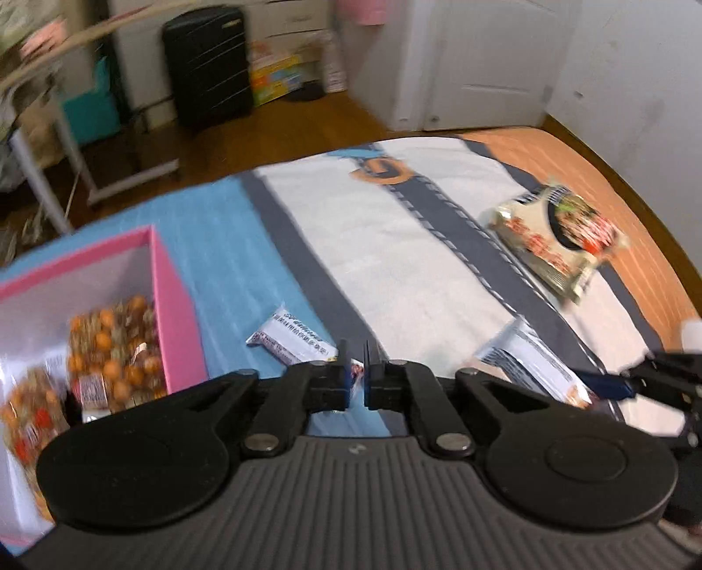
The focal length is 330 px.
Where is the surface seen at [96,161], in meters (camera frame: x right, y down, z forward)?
(-1.099, -0.466, 1.011)

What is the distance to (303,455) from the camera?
0.180 ft

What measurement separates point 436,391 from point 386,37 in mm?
1386

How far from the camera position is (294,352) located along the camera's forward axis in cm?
24.4

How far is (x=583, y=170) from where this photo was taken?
1.573ft

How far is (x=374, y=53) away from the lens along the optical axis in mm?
1186

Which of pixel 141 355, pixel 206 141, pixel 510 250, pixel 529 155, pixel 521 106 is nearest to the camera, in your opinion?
pixel 141 355

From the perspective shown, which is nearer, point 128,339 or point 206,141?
point 128,339

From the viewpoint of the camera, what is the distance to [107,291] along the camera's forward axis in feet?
0.719

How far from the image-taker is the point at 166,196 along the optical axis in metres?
0.378

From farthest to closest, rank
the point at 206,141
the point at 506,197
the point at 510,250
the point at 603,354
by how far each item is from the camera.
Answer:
the point at 206,141 → the point at 506,197 → the point at 510,250 → the point at 603,354

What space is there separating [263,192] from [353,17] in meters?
1.173

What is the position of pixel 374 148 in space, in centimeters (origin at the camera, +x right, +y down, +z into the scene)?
(3.0, -18.5, 47.2)

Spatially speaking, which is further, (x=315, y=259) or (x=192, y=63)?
(x=192, y=63)

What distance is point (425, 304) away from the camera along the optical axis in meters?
0.300

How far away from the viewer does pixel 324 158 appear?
1.473 ft

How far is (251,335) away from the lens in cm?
27.0

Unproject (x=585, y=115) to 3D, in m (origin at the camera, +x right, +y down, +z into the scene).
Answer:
(1.223, -0.827, 1.267)

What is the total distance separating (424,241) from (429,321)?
3.78 inches

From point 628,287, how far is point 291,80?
1.627 m

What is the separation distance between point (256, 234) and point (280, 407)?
28.9 cm

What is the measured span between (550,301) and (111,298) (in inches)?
16.84

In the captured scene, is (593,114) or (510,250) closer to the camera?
(510,250)
